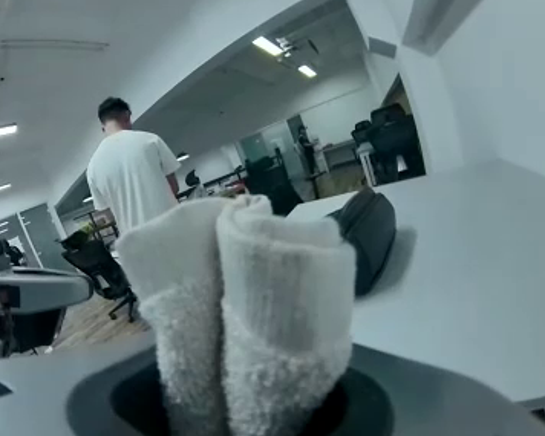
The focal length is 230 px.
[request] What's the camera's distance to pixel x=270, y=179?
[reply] 249cm
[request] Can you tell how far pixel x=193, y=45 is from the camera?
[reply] 187cm
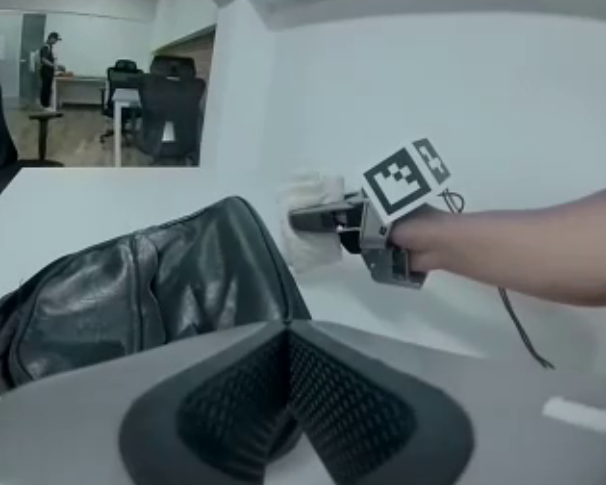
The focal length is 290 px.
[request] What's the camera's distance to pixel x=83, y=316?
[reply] 26cm
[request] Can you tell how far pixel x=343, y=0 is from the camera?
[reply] 86cm
